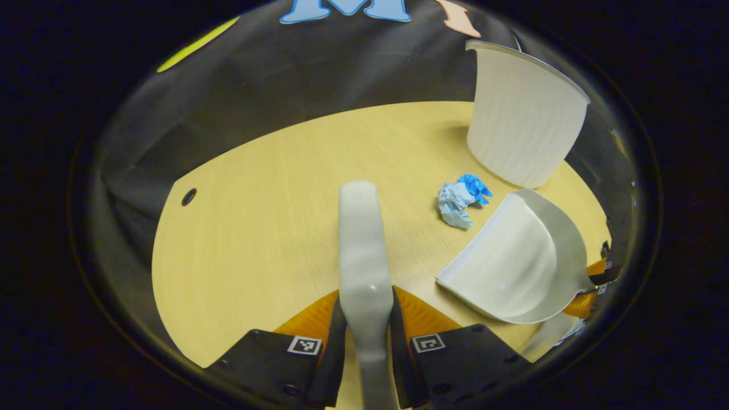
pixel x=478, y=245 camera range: 200 millimeters
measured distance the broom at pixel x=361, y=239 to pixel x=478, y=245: 170 millimeters
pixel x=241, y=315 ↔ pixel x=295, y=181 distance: 250 millimeters
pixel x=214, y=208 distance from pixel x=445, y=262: 403 millimeters
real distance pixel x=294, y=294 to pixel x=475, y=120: 406 millimeters
